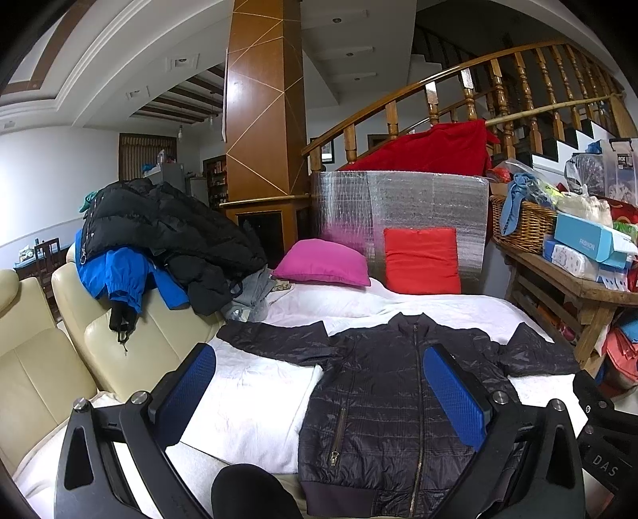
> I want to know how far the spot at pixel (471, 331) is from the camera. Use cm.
Around 64.4 cm.
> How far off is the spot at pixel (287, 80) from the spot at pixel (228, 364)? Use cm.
Around 133.2 cm.
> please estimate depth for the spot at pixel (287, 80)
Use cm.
Around 99.2 cm.
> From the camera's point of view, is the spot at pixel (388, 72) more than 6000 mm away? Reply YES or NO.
NO.
